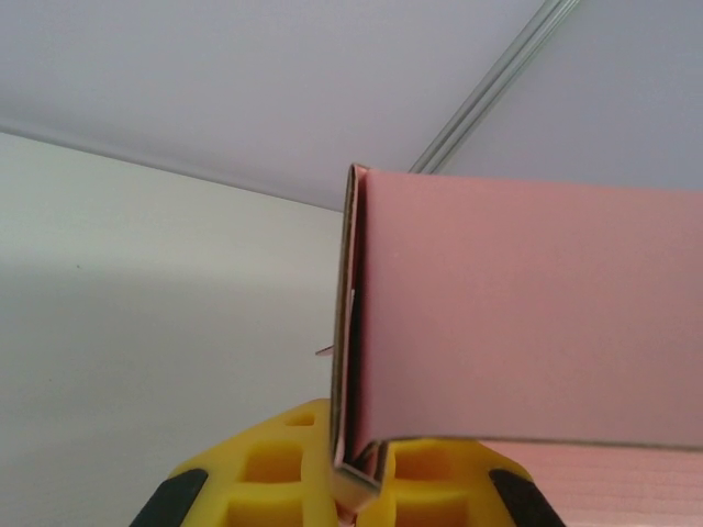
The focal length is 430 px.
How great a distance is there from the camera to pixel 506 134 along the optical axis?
0.72 metres

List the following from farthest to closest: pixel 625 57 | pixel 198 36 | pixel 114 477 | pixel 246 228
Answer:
pixel 625 57 > pixel 246 228 > pixel 198 36 > pixel 114 477

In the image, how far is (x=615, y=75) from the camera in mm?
614

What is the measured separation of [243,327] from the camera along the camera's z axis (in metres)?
0.41

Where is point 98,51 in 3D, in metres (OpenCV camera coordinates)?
(-0.242, -0.206, 0.414)

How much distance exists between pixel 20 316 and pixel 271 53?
14.87 inches

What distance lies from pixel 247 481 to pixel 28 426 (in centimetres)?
25.5

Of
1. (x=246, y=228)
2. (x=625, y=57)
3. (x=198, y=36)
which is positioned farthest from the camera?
(x=625, y=57)

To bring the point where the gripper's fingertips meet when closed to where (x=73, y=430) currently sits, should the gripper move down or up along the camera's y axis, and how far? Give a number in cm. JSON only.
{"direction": "down", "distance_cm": 6.6}

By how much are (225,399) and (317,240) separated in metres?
0.32

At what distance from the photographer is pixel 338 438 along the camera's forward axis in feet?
0.18

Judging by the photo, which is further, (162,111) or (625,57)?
(625,57)

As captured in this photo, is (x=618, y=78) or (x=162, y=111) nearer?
(x=162, y=111)

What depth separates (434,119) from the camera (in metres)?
0.73

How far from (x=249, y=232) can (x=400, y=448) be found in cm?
48.3

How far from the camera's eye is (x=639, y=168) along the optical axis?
23.17 inches

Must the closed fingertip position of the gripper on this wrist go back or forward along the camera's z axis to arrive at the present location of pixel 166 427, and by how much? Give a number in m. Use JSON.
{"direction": "forward", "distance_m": 0.200}

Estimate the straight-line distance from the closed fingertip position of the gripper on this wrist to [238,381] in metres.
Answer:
0.29

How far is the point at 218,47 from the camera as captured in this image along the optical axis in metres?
0.47

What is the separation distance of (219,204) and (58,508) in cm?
36.7

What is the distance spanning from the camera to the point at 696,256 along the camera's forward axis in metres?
0.06

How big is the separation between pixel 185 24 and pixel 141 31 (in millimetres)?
43

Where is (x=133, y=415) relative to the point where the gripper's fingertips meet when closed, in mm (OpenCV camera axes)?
(-145, 67, 193)

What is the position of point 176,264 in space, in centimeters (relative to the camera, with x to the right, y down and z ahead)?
(-16.5, 0.0, 41.3)

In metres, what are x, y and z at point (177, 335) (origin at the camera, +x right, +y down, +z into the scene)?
(-0.140, 0.059, 0.354)

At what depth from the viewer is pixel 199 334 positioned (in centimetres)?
36.9

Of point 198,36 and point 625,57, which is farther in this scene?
point 625,57
